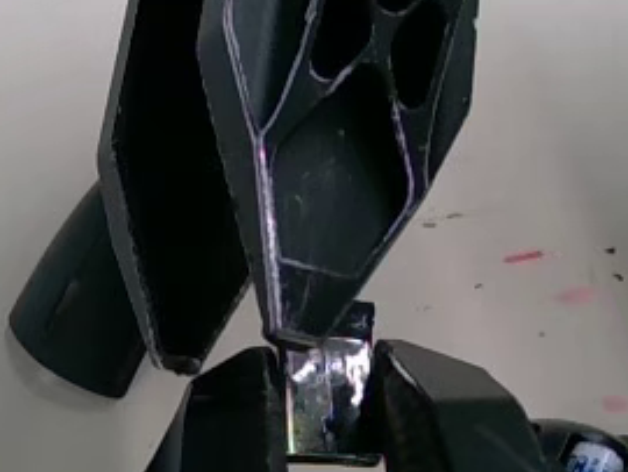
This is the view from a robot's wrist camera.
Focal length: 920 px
* **distance camera to the receiver near 326,391:** 9.6 cm.
* **the receiver near 326,391 / the point at 289,359 distance:** 0.5 cm.
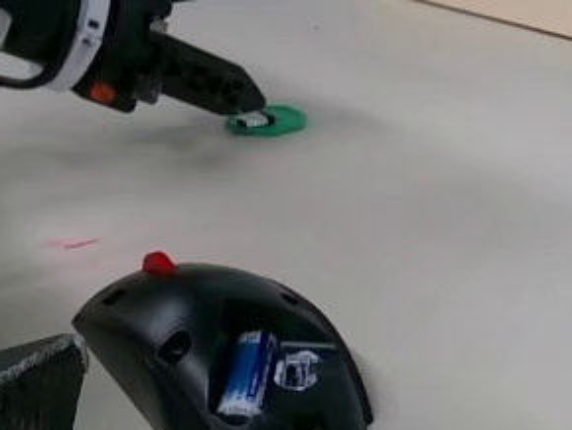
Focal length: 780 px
* **distance camera to the small blue-and-white cylindrical battery near 247,371:** 21.0 cm.
* **the small blue-and-white cylindrical battery near 247,371 / the point at 123,269 distance:** 11.2 cm.
